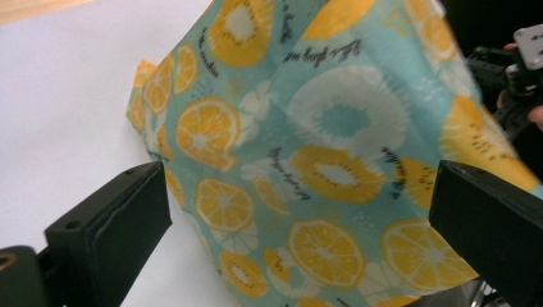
The surface at (521, 58) lies at roughly 11.6 inches from the camera.
In this image, the depth of the cloth seen at (320, 159) is roughly 5.4 inches.
Between the surface at (33, 142) and the surface at (250, 87), the one that comes first in depth is the surface at (250, 87).
The vector from the cloth seen at (320, 159) to the surface at (33, 142) has a length of 11.3 inches.
